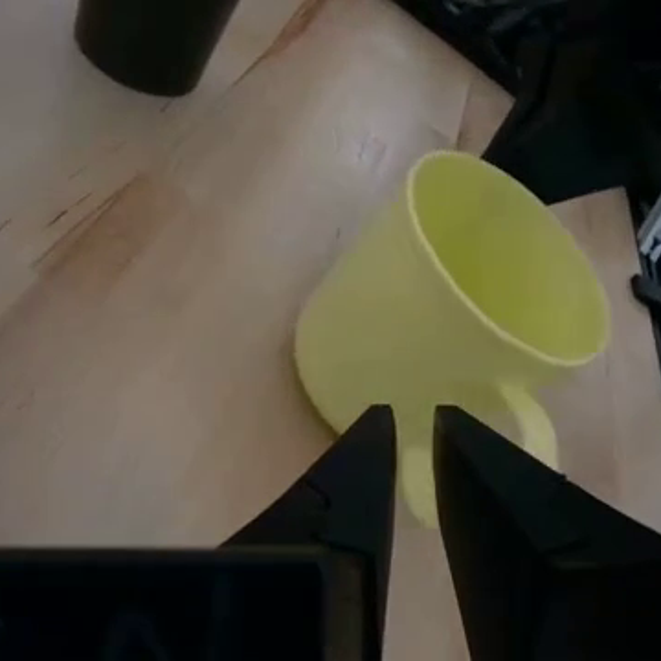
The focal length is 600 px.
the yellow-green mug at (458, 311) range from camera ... 17.1 centimetres
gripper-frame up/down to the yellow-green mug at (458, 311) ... 0.4 centimetres up
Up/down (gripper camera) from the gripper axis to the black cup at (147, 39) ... up
